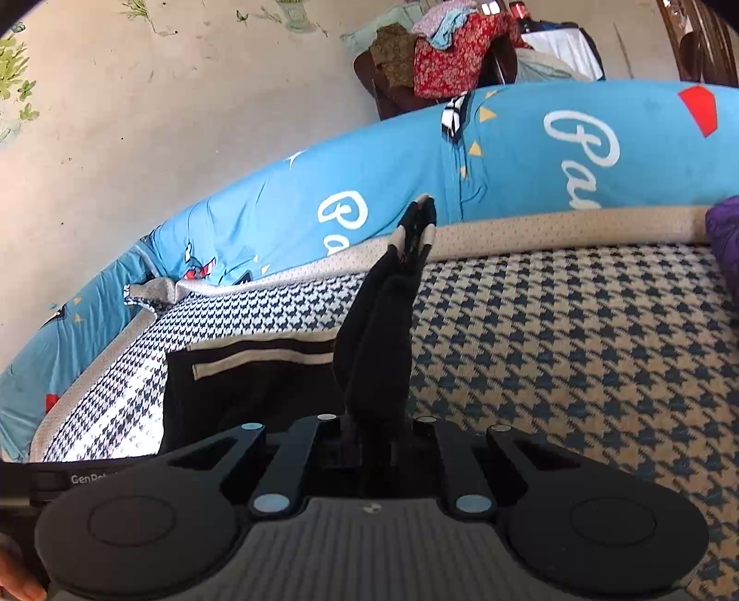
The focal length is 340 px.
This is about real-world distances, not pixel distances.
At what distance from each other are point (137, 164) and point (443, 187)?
849 mm

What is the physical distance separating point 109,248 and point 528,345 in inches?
37.42

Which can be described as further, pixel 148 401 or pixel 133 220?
pixel 133 220

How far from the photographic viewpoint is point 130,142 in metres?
0.683

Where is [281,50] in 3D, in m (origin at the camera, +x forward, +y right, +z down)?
(0.989, -0.347, -1.039)

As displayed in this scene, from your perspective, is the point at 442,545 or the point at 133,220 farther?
the point at 133,220

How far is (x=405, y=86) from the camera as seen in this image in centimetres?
109.5

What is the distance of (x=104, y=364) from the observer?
0.560 metres

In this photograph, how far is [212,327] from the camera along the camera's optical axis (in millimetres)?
504

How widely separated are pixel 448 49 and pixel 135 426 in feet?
4.606

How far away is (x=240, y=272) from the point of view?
56.1 cm

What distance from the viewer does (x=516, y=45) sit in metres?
0.843

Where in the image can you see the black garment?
(378, 323)

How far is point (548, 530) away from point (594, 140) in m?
0.382

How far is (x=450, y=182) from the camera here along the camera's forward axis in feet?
1.216

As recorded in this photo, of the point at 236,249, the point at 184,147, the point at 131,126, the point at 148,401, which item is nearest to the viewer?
the point at 148,401

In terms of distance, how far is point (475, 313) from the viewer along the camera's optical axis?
0.298 meters

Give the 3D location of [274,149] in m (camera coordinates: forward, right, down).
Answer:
(1.056, -0.335, -0.596)
